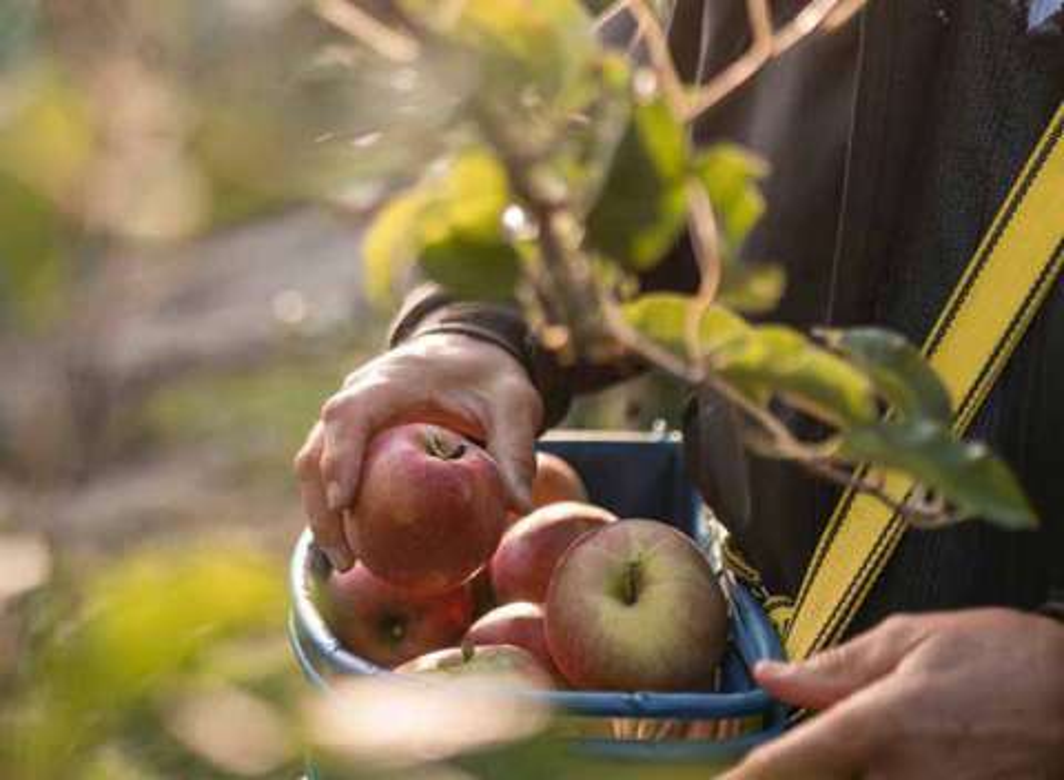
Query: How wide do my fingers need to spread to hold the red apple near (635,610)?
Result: 79mm.
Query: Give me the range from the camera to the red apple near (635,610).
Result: 1106mm.
